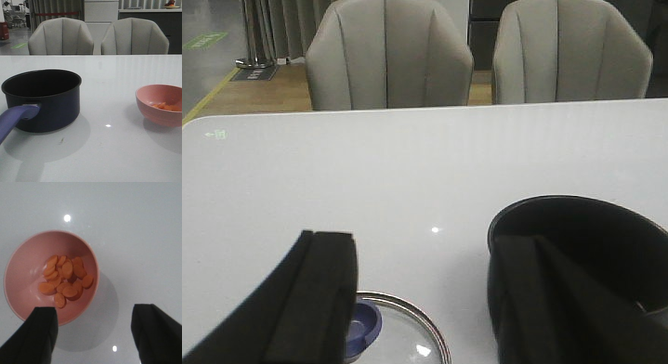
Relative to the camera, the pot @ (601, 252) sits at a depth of 18.4 inches.
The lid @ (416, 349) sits 16.5 inches from the camera.
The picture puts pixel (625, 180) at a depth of 27.3 inches.
